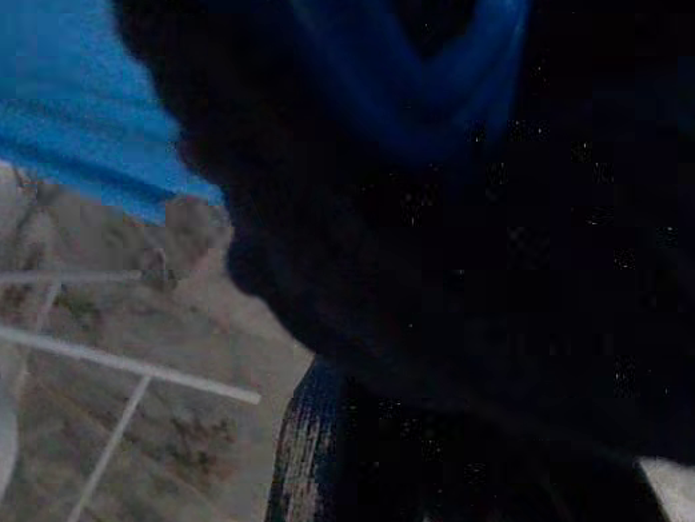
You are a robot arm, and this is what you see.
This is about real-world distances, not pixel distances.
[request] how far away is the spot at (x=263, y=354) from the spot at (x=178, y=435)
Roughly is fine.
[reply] It's about 253 mm.
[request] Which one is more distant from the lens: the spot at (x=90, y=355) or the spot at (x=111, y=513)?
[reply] The spot at (x=111, y=513).
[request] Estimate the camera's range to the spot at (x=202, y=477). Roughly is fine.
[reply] Around 1006 mm.
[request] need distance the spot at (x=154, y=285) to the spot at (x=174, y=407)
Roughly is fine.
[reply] They're about 252 mm apart.
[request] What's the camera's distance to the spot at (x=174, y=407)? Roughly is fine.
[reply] Roughly 1063 mm.
